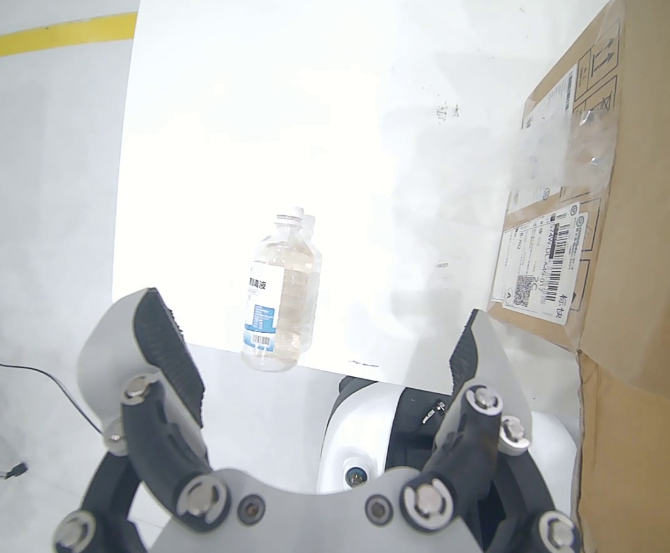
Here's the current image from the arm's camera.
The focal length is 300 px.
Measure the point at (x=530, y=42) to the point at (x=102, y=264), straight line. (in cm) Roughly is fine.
132 cm.

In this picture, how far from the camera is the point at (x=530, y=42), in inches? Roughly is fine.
13 in.

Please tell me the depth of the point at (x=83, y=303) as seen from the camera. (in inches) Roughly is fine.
42 in.

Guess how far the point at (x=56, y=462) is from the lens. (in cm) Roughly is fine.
112 cm.

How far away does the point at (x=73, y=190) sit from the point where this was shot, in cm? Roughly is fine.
106 cm.

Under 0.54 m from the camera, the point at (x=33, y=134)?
No.

